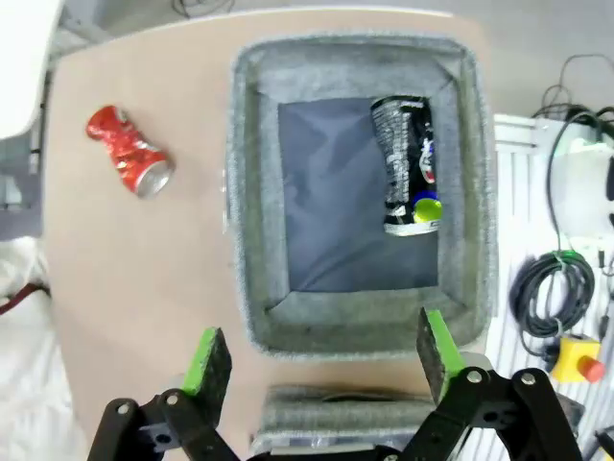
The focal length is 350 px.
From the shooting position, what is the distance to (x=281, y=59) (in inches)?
12.48

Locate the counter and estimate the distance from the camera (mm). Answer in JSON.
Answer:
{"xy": [145, 307], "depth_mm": 400}

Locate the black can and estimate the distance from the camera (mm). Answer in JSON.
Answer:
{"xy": [408, 163], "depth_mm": 304}

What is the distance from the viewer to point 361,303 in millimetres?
361

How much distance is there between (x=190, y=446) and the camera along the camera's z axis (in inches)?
2.95

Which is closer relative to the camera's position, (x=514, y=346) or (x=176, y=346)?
(x=176, y=346)

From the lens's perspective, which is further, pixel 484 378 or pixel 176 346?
pixel 176 346

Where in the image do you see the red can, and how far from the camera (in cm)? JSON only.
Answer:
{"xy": [129, 153], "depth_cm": 34.8}

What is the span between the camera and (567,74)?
1012 millimetres

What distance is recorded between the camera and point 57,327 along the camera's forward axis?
422 mm

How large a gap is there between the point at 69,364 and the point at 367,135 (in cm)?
53.2

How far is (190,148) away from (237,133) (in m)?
0.12

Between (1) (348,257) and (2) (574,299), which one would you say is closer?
(1) (348,257)

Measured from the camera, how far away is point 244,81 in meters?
0.29

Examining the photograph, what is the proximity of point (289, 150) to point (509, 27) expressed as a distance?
1.28 meters

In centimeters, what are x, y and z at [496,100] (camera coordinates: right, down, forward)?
(68.2, -48.9, 106.6)

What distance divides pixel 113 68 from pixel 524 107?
128.2 centimetres

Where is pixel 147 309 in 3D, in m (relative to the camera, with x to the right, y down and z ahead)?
(-0.201, 0.093, 0.399)

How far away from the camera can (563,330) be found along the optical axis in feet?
1.50

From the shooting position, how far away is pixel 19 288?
0.47 metres

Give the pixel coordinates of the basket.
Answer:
(251, 241)
